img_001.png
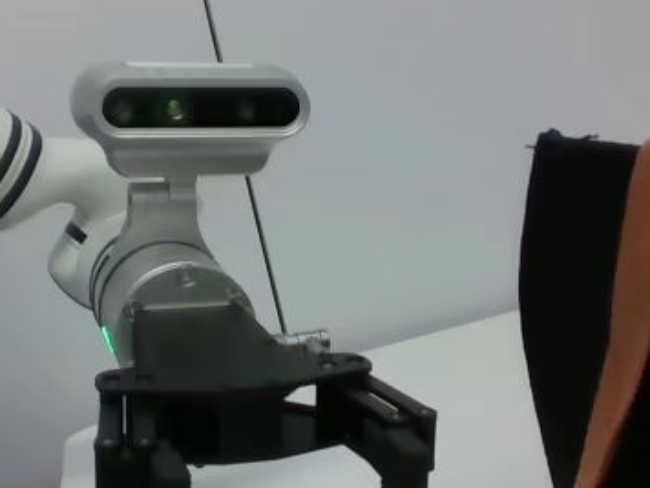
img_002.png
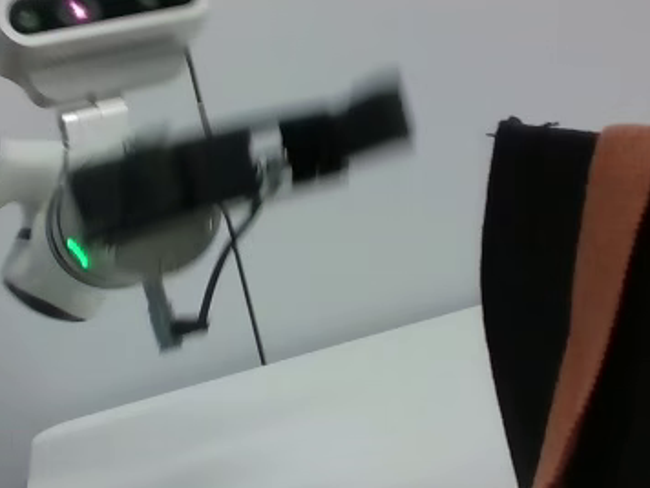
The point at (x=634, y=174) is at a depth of 26.3cm.
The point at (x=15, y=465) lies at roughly 85.4cm from the camera.
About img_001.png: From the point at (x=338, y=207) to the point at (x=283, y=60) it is 12.3cm.
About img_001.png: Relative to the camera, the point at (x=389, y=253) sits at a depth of 90.0cm.
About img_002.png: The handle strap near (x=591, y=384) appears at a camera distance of 26.8cm.
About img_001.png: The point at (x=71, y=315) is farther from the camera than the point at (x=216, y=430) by 44.3cm.
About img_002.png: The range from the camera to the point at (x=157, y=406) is 82.2cm.
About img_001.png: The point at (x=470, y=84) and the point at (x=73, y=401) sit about 40.2cm from each other.
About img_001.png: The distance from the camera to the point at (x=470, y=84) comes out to 89.2cm.
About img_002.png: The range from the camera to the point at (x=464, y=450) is 61.8cm.
